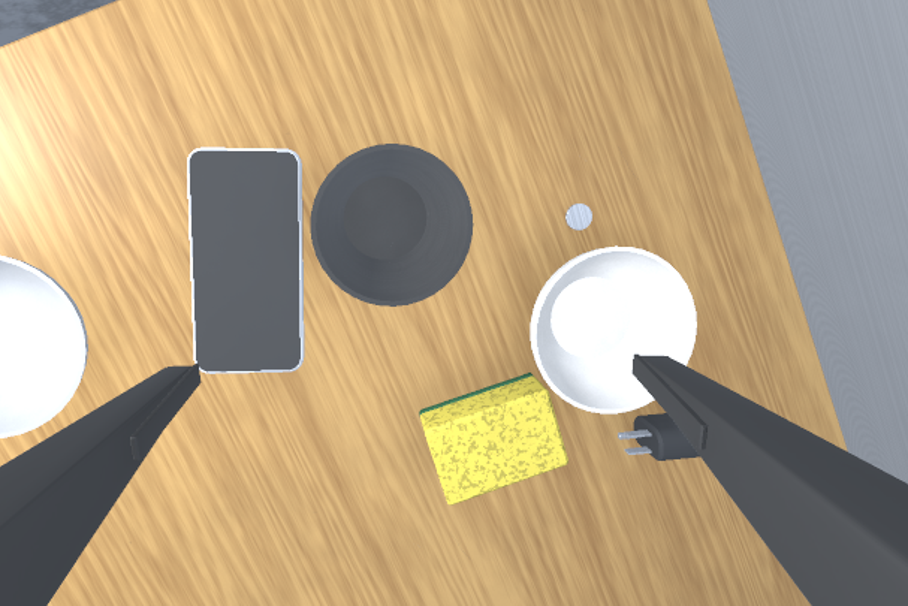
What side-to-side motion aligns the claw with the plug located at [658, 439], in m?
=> 0.171 meters to the right.
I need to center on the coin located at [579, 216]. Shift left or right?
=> Right.
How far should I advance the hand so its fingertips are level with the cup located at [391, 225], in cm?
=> Approx. 24.2 centimeters.
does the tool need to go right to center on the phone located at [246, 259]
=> No.
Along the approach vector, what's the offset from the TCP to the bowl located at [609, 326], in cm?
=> Approx. 24.9 centimeters.
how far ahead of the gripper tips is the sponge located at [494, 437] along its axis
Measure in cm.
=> Approx. 20.1 centimeters.
